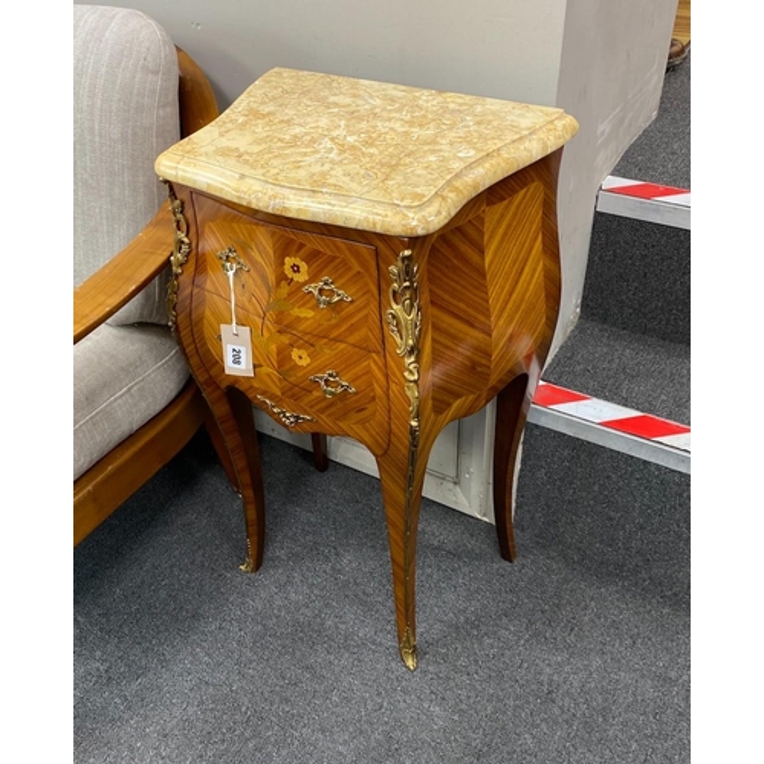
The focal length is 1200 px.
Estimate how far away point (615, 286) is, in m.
2.075
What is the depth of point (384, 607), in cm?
193.2
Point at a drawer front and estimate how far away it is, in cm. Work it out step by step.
Location: (295, 370)
Edges: (194, 326), (385, 408)
Apparent span = sqrt((385 - 194)^2 + (408 - 326)^2) = 208 px
True span ≈ 26.9 cm
Distance = focal length * true span / apparent span = 1200 * 26.9 / 208 = 155.2 cm
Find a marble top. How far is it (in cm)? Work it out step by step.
Location: (361, 150)
Edges: (159, 156), (575, 132)
Apparent span = sqrt((575 - 159)^2 + (156 - 132)^2) = 417 px
True span ≈ 51.6 cm
Distance = focal length * true span / apparent span = 1200 * 51.6 / 417 = 148.5 cm
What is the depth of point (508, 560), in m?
2.000
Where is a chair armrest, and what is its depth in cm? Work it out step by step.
Location: (124, 274)
Edges: (74, 343), (171, 216)
Apparent span = sqrt((171 - 74)^2 + (343 - 216)^2) = 160 px
True span ≈ 22.3 cm
Distance = focal length * true span / apparent span = 1200 * 22.3 / 160 = 167.2 cm
